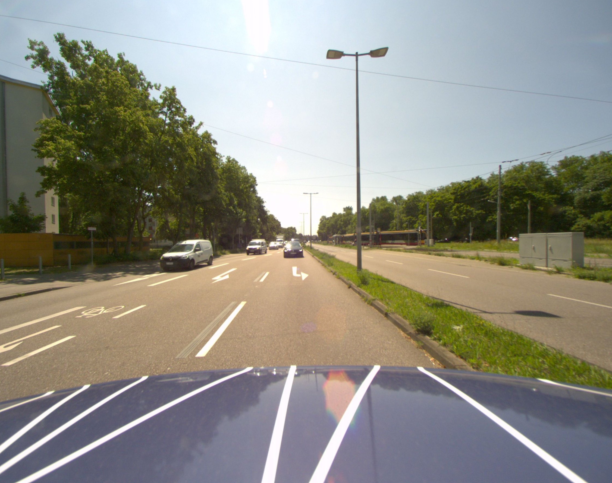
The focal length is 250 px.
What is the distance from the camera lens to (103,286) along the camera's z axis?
9870 mm

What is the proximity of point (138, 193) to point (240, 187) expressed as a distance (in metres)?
18.6

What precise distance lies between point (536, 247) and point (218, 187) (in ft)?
98.4

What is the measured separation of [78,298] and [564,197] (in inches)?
3929

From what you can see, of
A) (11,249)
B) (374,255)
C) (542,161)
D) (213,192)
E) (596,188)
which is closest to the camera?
(11,249)

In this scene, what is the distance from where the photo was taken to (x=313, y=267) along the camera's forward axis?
15.1 m

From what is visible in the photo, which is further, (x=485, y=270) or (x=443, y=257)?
(x=443, y=257)

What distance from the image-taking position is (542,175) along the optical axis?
2925 inches

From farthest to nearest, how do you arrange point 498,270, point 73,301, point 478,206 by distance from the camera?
1. point 478,206
2. point 498,270
3. point 73,301

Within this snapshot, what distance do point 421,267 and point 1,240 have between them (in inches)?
1081

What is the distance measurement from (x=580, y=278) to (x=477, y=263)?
728cm

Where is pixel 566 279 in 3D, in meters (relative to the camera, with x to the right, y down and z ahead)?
(10.15, 1.50, 10.25)

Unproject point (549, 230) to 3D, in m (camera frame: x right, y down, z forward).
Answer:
(62.20, -2.72, 67.12)

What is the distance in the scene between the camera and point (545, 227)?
67336mm

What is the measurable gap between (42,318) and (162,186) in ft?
63.8

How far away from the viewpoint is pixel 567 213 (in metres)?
66.5

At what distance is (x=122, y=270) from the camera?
48.0ft

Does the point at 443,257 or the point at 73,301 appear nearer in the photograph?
the point at 73,301

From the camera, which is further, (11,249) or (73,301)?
(11,249)

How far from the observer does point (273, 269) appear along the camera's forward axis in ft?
47.6

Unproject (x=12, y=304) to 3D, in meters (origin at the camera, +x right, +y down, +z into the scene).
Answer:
(-9.14, 1.94, 7.19)

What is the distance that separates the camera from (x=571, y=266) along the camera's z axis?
1128 cm

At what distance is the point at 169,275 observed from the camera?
12869 mm
